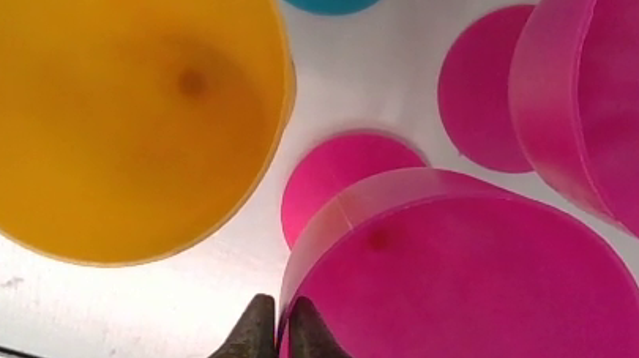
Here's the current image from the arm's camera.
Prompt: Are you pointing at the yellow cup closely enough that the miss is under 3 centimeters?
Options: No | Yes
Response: No

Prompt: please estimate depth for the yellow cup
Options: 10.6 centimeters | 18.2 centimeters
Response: 18.2 centimeters

